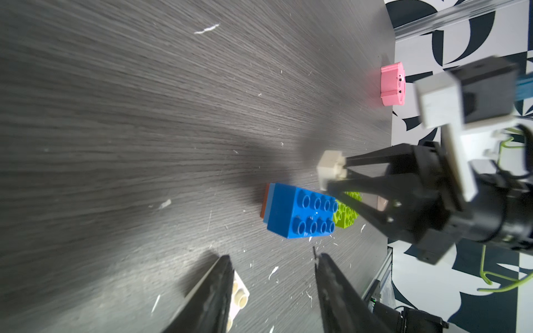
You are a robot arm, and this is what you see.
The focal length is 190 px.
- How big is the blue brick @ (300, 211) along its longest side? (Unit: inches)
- 2.6 inches
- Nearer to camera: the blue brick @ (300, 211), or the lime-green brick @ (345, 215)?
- The blue brick
